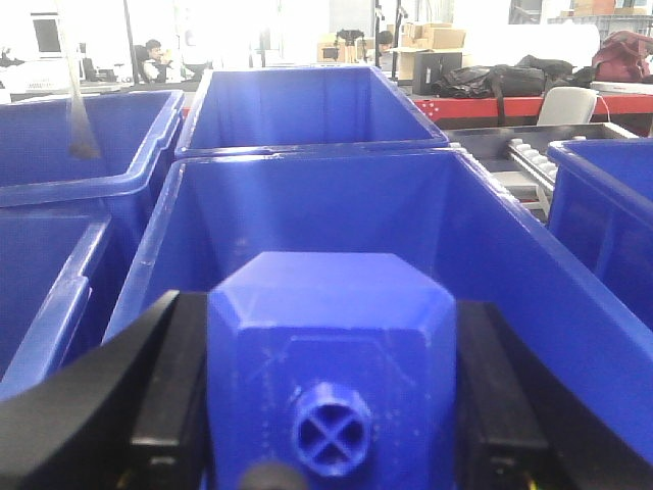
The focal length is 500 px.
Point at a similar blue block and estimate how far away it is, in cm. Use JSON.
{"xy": [332, 346], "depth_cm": 7.7}
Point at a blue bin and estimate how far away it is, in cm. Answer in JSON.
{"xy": [266, 111], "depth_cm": 100.1}
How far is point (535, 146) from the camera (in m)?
1.07
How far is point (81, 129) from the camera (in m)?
0.69
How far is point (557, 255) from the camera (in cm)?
41.7
